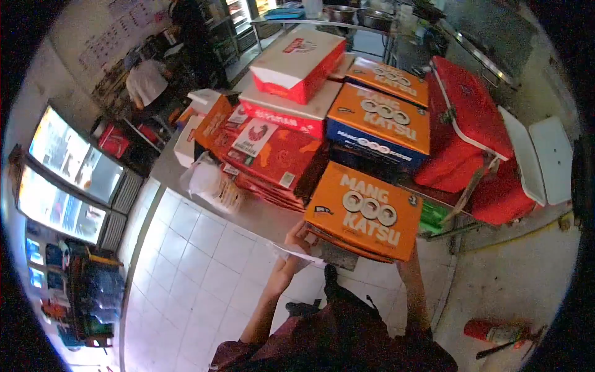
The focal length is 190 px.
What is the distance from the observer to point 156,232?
5.074 ft

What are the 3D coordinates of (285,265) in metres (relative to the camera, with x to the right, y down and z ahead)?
(-0.019, 0.139, 0.300)

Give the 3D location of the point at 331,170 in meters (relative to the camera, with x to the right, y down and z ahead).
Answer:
(0.055, -0.021, 0.300)

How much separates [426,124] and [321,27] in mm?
2112

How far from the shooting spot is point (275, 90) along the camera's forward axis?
0.310 m

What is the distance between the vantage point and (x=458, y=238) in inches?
43.60

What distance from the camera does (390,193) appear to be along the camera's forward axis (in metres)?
0.274

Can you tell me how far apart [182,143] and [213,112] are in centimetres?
21.4

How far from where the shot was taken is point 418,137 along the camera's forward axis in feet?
0.835

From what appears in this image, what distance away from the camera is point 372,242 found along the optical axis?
24.4 centimetres

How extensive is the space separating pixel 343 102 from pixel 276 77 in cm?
11.9

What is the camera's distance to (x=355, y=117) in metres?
0.278

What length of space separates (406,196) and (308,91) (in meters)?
0.231

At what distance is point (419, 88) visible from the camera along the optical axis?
0.296 m

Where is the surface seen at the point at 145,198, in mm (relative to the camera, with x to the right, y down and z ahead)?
(-1706, 165, 1640)

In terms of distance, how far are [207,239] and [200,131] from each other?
127.9 cm

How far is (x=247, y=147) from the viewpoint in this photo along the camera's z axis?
13.77 inches

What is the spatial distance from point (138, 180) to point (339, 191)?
7.308 feet
